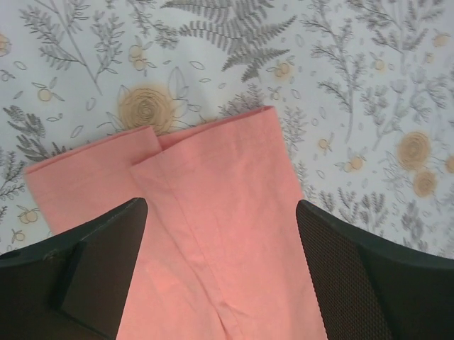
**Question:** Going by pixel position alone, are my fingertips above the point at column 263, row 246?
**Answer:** yes

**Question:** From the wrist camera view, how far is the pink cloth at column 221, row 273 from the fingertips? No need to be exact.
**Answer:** approx. 144 millimetres

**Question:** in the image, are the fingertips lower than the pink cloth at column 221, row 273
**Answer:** no

